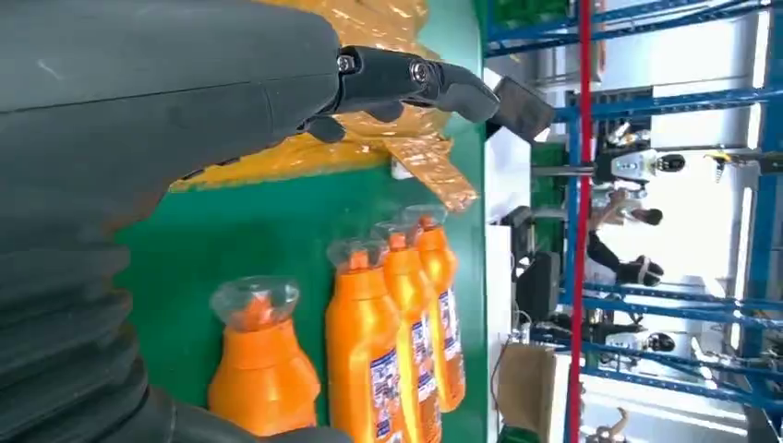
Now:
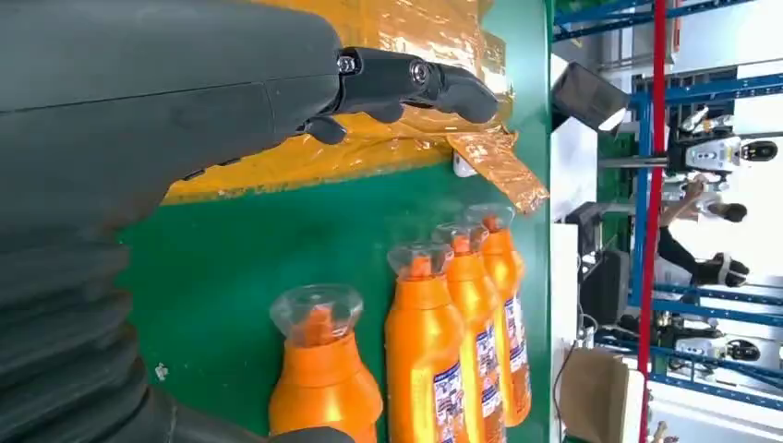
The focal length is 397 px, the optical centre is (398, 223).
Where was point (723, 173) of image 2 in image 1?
[642, 182]
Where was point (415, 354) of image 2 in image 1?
[353, 342]
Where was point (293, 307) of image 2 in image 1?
[232, 295]
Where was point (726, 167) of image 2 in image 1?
[644, 177]
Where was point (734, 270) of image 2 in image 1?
[651, 271]
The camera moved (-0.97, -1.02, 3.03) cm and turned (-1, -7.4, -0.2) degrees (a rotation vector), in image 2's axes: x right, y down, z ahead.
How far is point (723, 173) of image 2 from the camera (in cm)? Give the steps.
Same point in image 1: (642, 182)
Lens distortion: small
Corrected for the turn = (642, 182) rotated by (1, 7.4, 0.2) degrees = (720, 172)
Shift in x = 720 − 723 = -3 px, too small to triangulate
Depth by eye ≈ 334.8 cm
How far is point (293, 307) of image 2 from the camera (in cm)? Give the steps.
Same point in image 1: (232, 295)
Lens distortion: small
Corrected for the turn = (232, 295) rotated by (1, 7.4, 0.2) degrees = (290, 284)
Shift in y = 284 − 307 = -23 px
Pixels from centre = 284 − 223 = 61 px
Depth = (focal length × move down − pixels from centre × move ahead) ÷ shift = (397 × (-1.02) − 61 × 3.03) ÷ (-23) = (-404.94 − 184.83) ÷ (-23) = -589.77 ÷ (-23) = 25.6 cm
